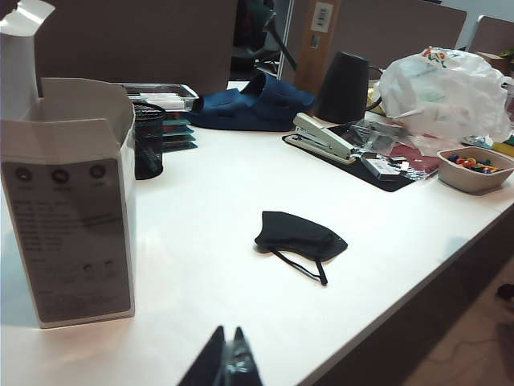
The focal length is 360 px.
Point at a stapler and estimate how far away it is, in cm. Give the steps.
Pixel: (313, 137)
Edge pixels: (296, 128), (354, 159)
Size in the image = sqrt((354 - 296)^2 + (159 - 128)^2) = 66 px
True size: about 14.8 cm
Depth = focal length * true size / size in the image = 360 * 14.8 / 66 = 80.7 cm
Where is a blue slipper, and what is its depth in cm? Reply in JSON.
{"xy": [268, 104], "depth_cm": 83.0}
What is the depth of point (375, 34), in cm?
126.1
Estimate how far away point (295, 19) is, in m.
1.021
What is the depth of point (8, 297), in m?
0.341
